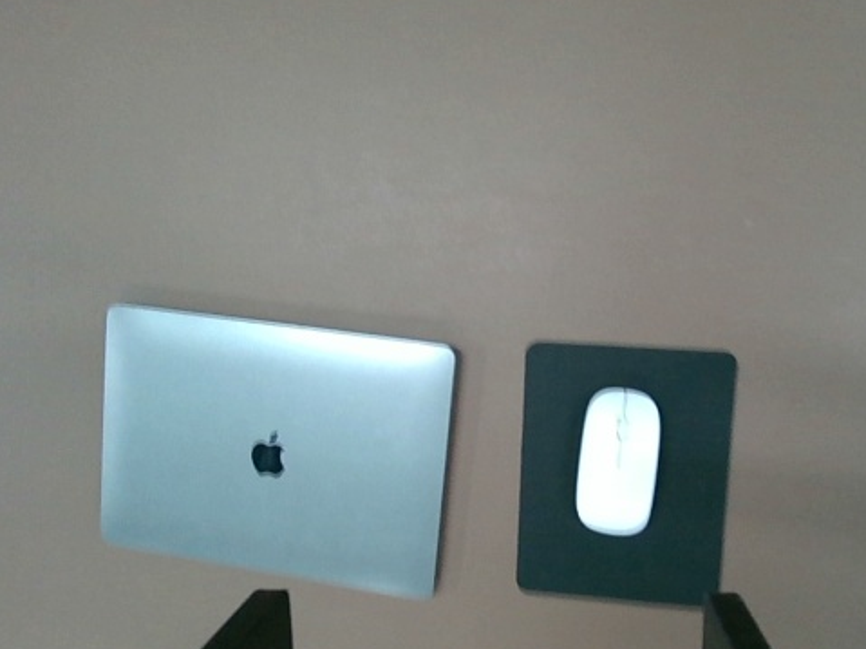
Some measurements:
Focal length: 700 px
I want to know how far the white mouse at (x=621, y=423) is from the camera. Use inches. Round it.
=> 21
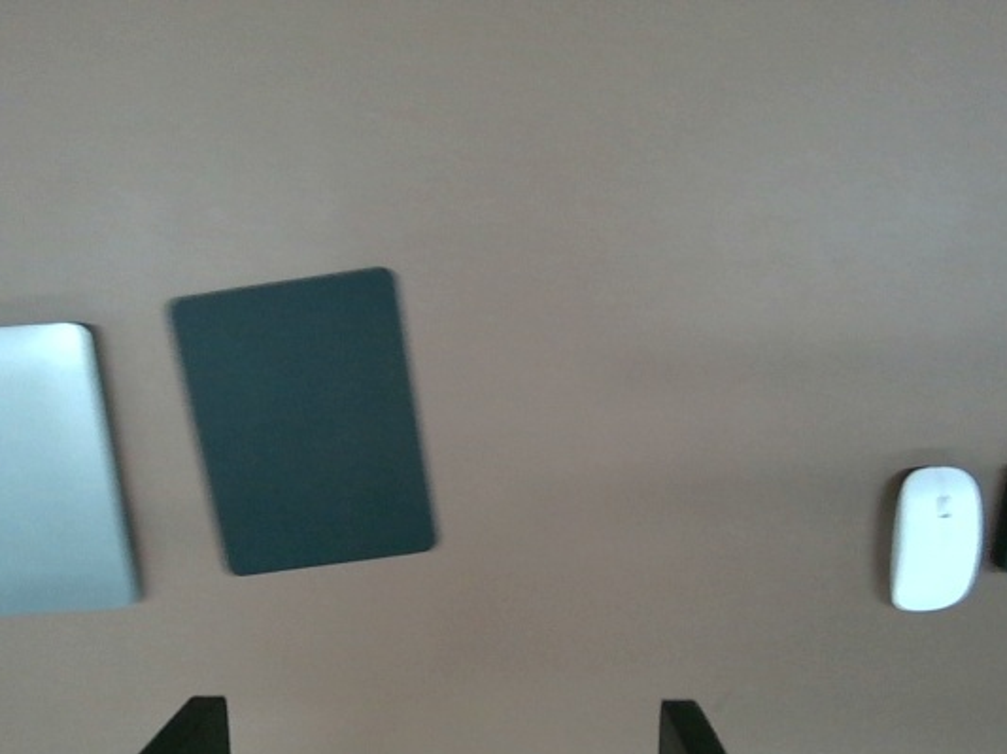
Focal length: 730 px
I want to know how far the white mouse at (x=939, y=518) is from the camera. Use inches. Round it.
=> 21
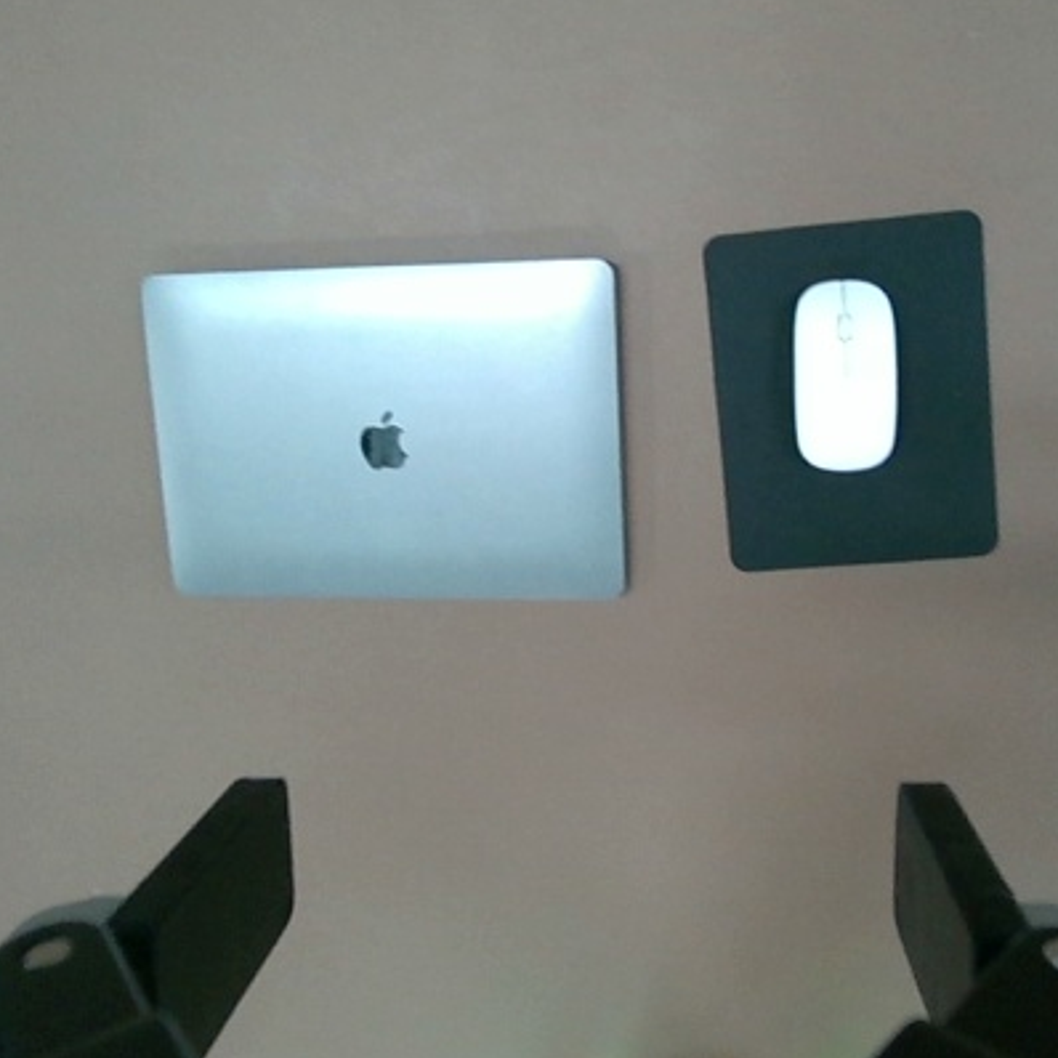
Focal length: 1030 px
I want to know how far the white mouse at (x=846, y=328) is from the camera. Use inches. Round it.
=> 24
